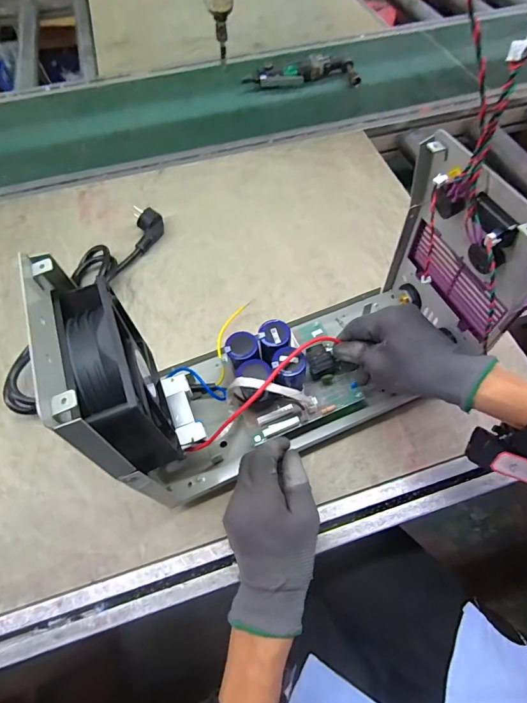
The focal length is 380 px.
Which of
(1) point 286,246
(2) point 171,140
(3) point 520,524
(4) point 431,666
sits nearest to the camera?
(4) point 431,666

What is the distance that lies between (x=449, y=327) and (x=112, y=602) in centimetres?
44.6

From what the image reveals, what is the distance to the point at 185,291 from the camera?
542mm

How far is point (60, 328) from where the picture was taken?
10.70 inches

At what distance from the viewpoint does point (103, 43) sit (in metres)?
0.969

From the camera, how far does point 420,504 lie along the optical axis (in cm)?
38.8

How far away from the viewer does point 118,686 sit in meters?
0.889

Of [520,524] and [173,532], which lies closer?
[173,532]

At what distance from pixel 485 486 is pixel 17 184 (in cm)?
86.4

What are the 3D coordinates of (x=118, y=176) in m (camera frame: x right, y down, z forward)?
(-0.253, -0.309, 0.685)

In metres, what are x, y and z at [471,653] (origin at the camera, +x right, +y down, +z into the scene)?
(0.220, 0.318, 0.397)

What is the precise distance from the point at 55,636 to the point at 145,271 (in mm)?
430

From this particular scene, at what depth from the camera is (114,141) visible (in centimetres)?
76.0

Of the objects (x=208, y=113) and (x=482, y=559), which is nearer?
(x=208, y=113)

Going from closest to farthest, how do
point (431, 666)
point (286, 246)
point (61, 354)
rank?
1. point (61, 354)
2. point (431, 666)
3. point (286, 246)

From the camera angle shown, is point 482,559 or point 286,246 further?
point 482,559

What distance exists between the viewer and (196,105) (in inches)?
31.02

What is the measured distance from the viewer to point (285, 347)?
39.5 cm

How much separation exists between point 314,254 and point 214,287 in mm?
164

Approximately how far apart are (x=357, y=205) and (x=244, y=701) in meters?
0.625

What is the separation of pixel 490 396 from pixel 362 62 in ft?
2.907

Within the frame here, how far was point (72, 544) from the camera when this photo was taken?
1.329 ft

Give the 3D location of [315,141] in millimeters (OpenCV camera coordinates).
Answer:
(99, -392, 703)
